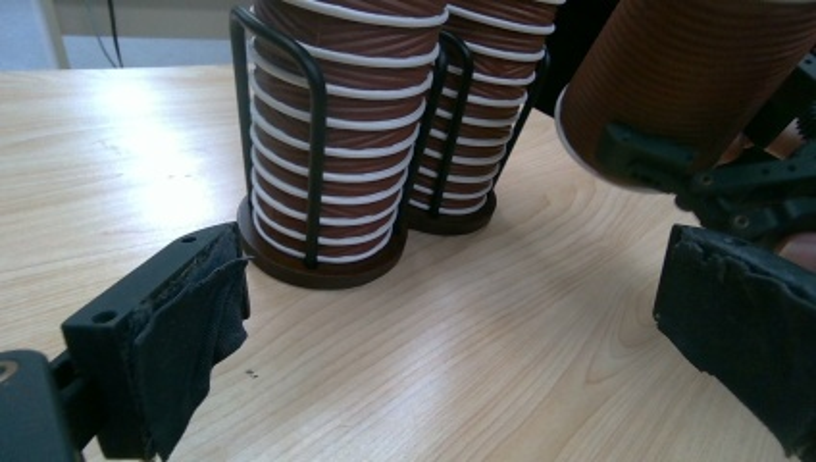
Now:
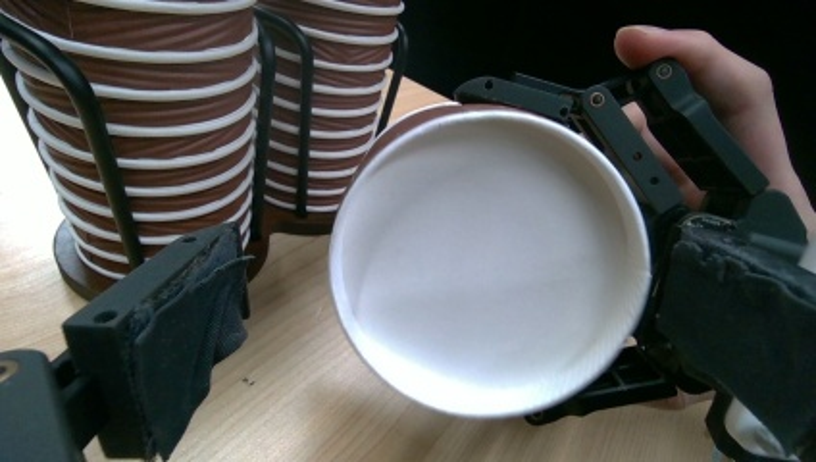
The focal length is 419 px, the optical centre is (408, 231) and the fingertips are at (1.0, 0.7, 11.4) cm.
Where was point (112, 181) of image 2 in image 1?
[315, 166]
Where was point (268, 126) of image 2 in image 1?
[429, 130]
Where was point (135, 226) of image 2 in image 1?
[319, 207]
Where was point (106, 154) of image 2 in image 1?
[319, 143]
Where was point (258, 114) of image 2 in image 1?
[422, 119]
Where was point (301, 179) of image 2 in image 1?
[439, 183]
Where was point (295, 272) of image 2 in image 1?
[429, 266]
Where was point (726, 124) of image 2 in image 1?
out of view
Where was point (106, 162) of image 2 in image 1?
[316, 149]
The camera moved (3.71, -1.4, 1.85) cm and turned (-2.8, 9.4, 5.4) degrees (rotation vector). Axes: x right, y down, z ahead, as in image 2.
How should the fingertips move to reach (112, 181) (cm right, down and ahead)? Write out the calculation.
Same point in image 1: (315, 166)
Lens distortion: small
Without the rotation = (315, 166) rotated by (2.8, -9.4, -5.4) degrees = (231, 154)
Disparity in x = 231 − 112 = 119 px
Pixels from centre = 231 − 408 = -177 px
Depth = (focal length × move right − pixels from centre × move ahead) ÷ disparity = (419 × 3.71 − (-177) × 1.85) ÷ 119 = (1554.49 − (-327.45)) ÷ 119 = 1881.94 ÷ 119 = 15.8 cm
Right of the camera = (x − centre x) × depth ÷ focal length = (112 − 408) × 15.8 ÷ 419 = -11.2 cm
Down from the camera = (y − centre y) × depth ÷ focal length = (181 − 231) × 15.8 ÷ 419 = -1.9 cm
Offset = (right, down, depth) − fingertips = (-11.2, -1.9, 15.8) − (1.0, 0.7, 11.4) = (-12.2, -2.6, 4.4) cm
Between the fingers? no
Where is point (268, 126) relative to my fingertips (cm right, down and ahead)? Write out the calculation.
Same point in image 1: (429, 130)
Lens distortion: small
Without the rotation = (429, 130) rotated by (2.8, -9.4, -5.4) degrees = (349, 109)
Disparity in x = 349 − 268 = 81 px
Pixels from centre = 349 − 408 = -59 px
Depth = (focal length × move right − pixels from centre × move ahead) ÷ disparity = (419 × 3.71 − (-59) × 1.85) ÷ 81 = (1554.49 − (-109.15)) ÷ 81 = 1663.64 ÷ 81 = 20.5 cm
Right of the camera = (x − centre x) × depth ÷ focal length = (268 − 408) × 20.5 ÷ 419 = -6.8 cm
Down from the camera = (y − centre y) × depth ÷ focal length = (126 − 231) × 20.5 ÷ 419 = -5.1 cm
Offset = (right, down, depth) − fingertips = (-6.8, -5.1, 20.5) − (1.0, 0.7, 11.4) = (-7.8, -5.8, 9.1) cm
Between the fingers? no
